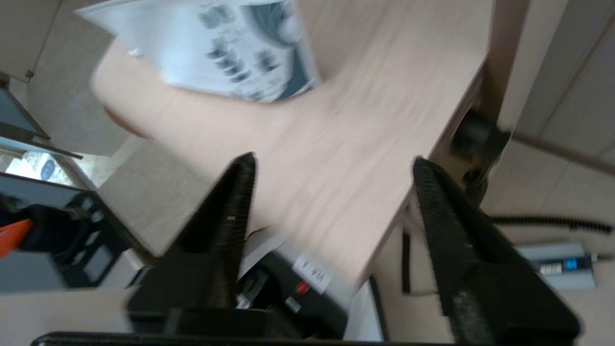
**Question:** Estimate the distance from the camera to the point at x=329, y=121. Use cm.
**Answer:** 25.7 cm.

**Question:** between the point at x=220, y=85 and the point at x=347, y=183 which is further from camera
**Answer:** The more distant is the point at x=220, y=85.

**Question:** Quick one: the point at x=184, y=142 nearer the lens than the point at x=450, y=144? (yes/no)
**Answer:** No

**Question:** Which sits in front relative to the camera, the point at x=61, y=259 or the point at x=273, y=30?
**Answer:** The point at x=273, y=30 is nearer.

